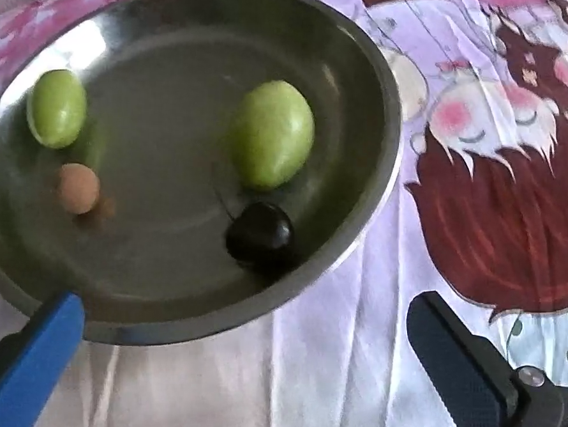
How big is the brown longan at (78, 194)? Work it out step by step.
Real size ≈ 2.7 cm
Edge pixels: (77, 215), (80, 163)
Size in pixels = √((80 − 77)² + (215 − 163)²) = 52 px
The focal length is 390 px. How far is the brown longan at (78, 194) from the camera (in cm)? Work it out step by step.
Distance = focal length × real size / size in pixels = 390 × 2.7 / 52 = 20.2 cm
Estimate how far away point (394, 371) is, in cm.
14.0
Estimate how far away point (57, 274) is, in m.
0.175
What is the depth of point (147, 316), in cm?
15.2
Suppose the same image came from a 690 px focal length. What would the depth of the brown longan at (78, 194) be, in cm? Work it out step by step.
Distance = focal length × real size / size in pixels = 690 × 2.7 / 52 = 35.8 cm
